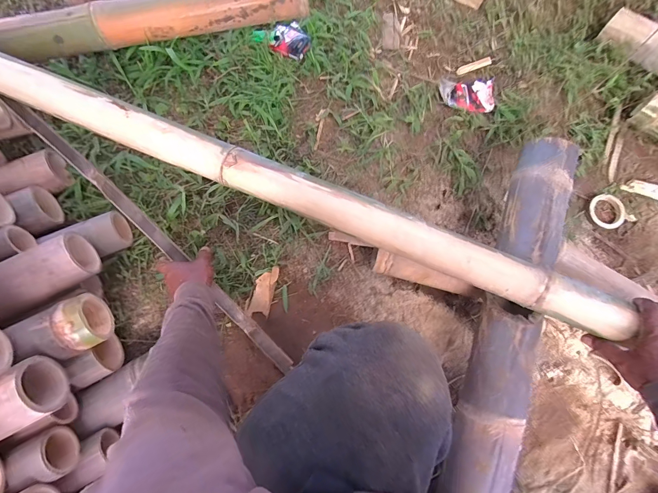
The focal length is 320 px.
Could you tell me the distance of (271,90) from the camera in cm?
74.9

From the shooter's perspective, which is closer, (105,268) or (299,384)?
(299,384)

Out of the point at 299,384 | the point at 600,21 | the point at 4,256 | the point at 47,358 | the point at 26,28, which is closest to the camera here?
the point at 299,384

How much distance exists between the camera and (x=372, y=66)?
795mm

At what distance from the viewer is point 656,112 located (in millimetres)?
743

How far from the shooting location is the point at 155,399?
0.897 ft

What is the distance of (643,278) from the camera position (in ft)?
2.41

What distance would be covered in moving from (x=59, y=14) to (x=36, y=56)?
10.1cm

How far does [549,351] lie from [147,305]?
33.35 inches

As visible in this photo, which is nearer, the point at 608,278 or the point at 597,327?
the point at 597,327

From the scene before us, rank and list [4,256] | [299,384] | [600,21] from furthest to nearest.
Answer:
[600,21]
[4,256]
[299,384]

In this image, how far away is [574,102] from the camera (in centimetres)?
79.2

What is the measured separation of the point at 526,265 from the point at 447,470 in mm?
357

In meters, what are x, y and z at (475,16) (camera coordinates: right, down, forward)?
(0.394, -0.621, 0.858)

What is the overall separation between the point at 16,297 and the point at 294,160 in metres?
0.56

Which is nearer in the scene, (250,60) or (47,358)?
(47,358)

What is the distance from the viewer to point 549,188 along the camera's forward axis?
55.4 centimetres

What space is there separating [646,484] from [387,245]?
2.297ft

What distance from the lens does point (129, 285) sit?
0.67 m

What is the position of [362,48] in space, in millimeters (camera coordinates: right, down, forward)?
(82, -488, 783)

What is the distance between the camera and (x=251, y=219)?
71.0 centimetres

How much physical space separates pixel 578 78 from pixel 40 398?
4.110 feet

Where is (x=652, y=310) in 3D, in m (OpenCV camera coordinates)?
(0.469, 0.093, 0.461)
